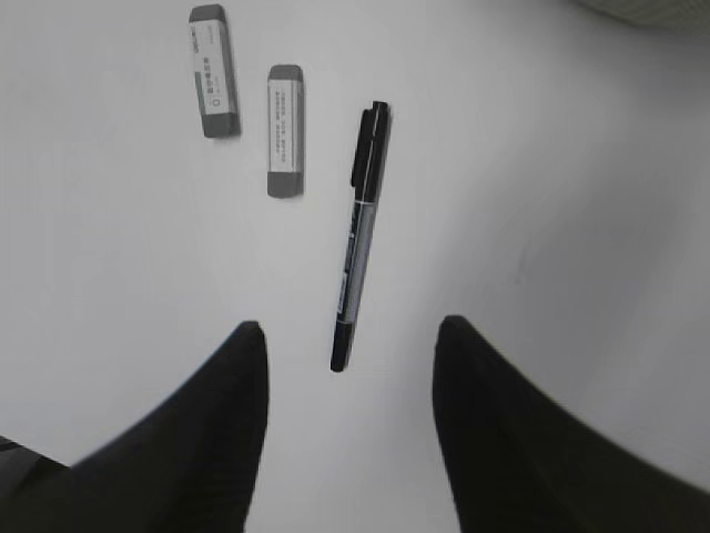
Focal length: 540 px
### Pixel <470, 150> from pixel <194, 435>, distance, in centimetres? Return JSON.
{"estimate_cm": 22.0}

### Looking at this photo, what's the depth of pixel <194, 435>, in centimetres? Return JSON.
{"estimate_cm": 7.6}

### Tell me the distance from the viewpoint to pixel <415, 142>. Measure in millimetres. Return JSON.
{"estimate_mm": 270}

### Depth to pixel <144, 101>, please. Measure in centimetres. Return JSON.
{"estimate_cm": 28.5}

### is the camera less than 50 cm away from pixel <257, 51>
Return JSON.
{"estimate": true}

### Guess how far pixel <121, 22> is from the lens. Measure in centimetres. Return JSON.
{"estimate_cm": 28.0}

